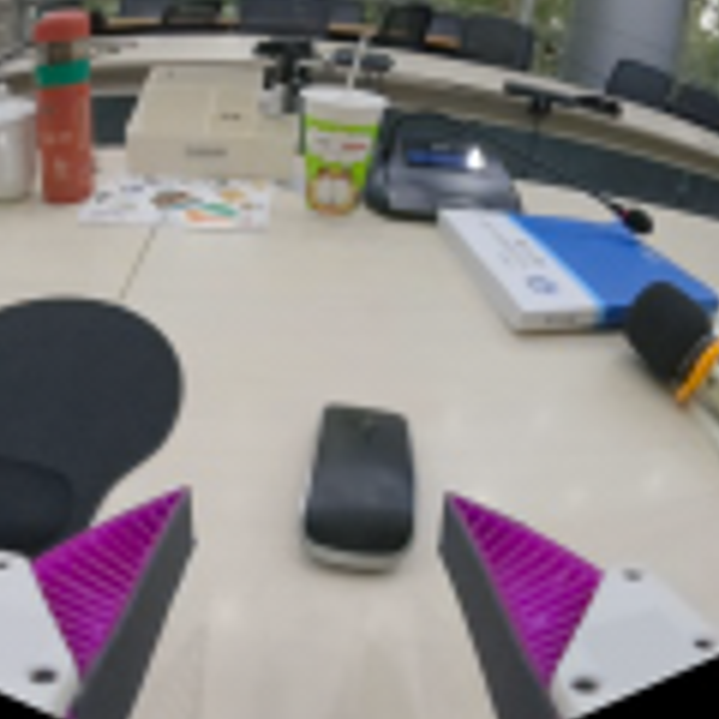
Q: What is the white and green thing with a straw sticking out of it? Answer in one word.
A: Cup
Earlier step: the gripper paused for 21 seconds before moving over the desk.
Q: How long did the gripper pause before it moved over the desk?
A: The gripper paused for 21 seconds.
Q: The dark grey mouse at 362,488 or the red bottle at 62,110, which one's closer?
A: dark grey mouse
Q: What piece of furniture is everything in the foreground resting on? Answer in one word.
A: Table
Q: please estimate depth for the blue book at 560,266
Measure in cm. Digits only.
A: 49.9
Q: If I'm looking through this camera, how far away is the pale table at 278,326, in cm? Digits only.
A: 40.0
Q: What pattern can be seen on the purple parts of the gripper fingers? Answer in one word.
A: Stripes
